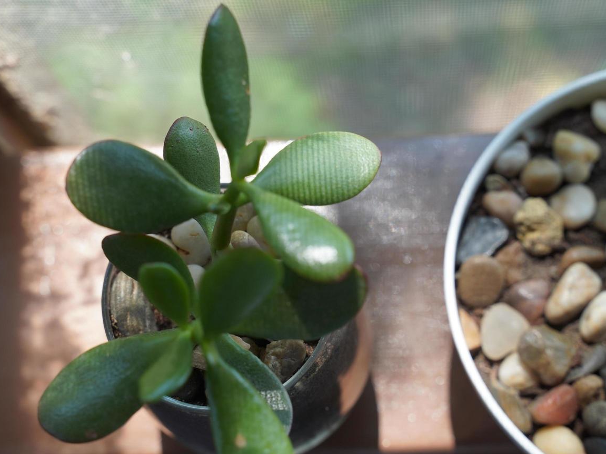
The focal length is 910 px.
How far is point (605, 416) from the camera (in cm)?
31.2
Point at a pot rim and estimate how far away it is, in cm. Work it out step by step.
Pixel: (168, 398)
Edges: (100, 310), (293, 384)
Span in pixels = sqrt((293 - 100)^2 + (384 - 310)^2) = 207 px
True span: about 5.8 cm
Depth = focal length * true span / span in pixels = 910 * 5.8 / 207 = 25.5 cm
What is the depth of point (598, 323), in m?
0.318
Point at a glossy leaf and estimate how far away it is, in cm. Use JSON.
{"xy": [247, 433], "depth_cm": 21.5}
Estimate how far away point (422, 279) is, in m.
0.367
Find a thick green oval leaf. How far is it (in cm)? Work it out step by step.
Pixel: (133, 189)
Edges: (68, 172), (220, 209)
Span in pixels = sqrt((220 - 68)^2 + (209 - 172)^2) = 156 px
True span: about 3.8 cm
Depth = focal length * true span / span in pixels = 910 * 3.8 / 156 = 22.2 cm
